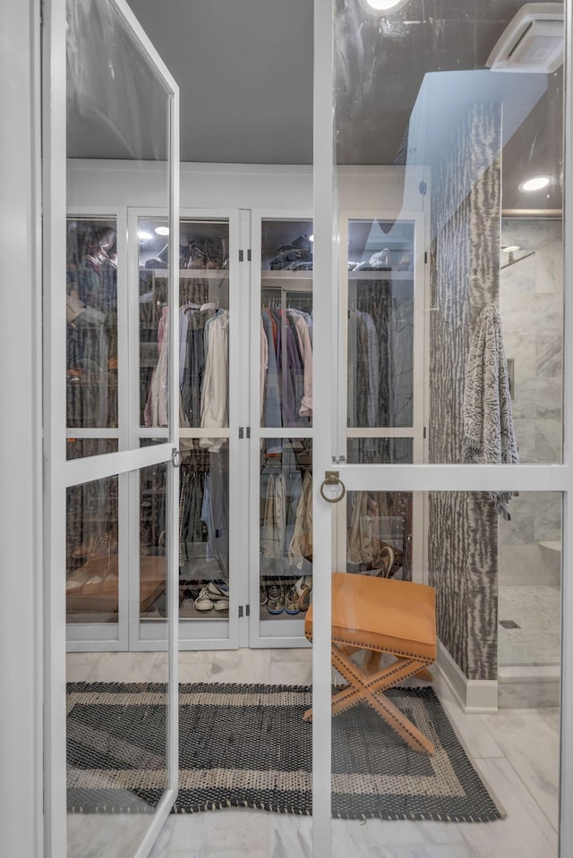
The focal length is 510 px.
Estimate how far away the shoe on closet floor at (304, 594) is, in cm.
289.5
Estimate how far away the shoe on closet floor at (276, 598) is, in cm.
290.2
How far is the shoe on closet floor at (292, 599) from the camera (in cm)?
290.2
